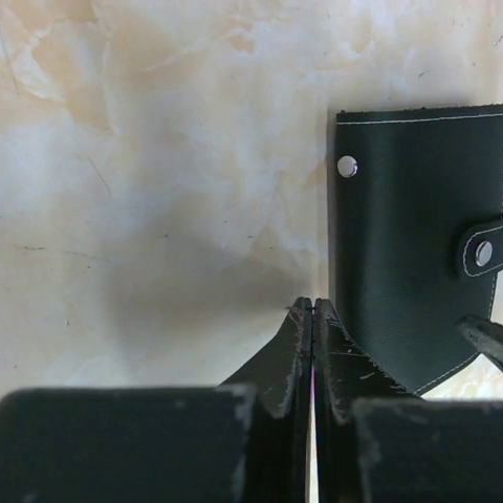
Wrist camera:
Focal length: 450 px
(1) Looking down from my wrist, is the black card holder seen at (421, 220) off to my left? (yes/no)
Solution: No
